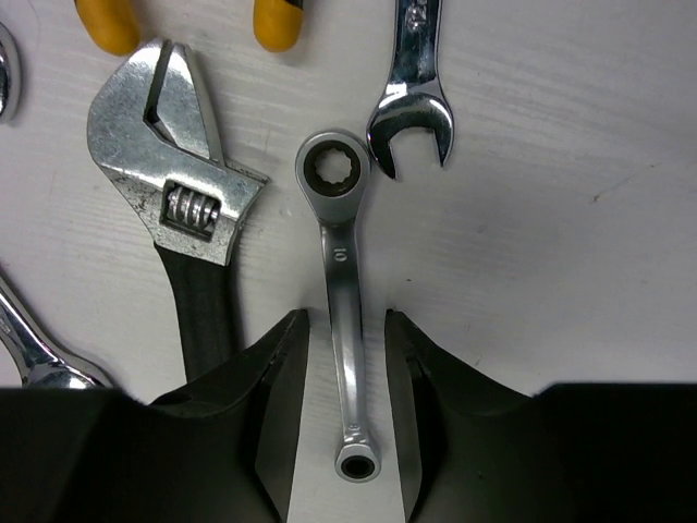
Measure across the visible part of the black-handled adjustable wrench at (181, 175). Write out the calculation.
Physical size ≈ 7.9 cm
Opposite edges: (131, 57), (237, 304)
Apparent size = √((237 − 131)² + (304 − 57)²) = 269 px
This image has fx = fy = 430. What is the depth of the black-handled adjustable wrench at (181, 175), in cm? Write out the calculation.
Distance = focal length × physical size / apparent size = 430 × 7.9 / 269 = 12.6 cm
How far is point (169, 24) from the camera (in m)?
0.113
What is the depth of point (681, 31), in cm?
11.1
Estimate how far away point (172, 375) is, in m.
0.160
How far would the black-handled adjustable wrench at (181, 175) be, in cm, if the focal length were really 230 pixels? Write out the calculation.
Distance = focal length × physical size / apparent size = 230 × 7.9 / 269 = 6.8 cm
